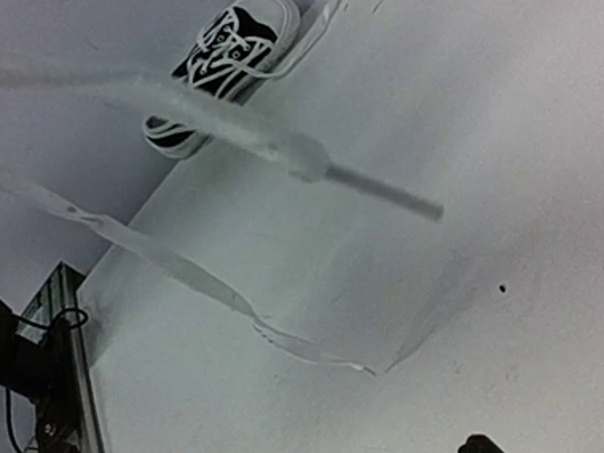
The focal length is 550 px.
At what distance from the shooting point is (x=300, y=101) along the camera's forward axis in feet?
1.856

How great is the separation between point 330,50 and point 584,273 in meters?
0.404

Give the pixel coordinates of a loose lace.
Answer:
(306,155)

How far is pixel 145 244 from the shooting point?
626 mm

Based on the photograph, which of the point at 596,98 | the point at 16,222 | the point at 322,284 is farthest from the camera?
the point at 16,222

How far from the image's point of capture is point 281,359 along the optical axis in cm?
38.1

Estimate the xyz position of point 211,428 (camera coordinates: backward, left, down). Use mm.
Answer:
(-389, 66, 151)

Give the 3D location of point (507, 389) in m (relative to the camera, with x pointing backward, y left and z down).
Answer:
(-0.257, -0.104, 0.083)

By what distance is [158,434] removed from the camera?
0.425m

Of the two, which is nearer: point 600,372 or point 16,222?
point 600,372

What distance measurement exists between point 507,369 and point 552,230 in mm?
82

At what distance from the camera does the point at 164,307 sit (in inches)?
20.81

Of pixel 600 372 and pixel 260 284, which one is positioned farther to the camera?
pixel 260 284

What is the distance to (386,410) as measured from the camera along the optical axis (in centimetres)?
30.0

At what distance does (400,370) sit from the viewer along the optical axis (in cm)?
30.9

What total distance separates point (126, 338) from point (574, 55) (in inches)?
19.12

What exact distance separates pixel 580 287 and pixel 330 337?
0.545 ft

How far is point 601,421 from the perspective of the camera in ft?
0.707
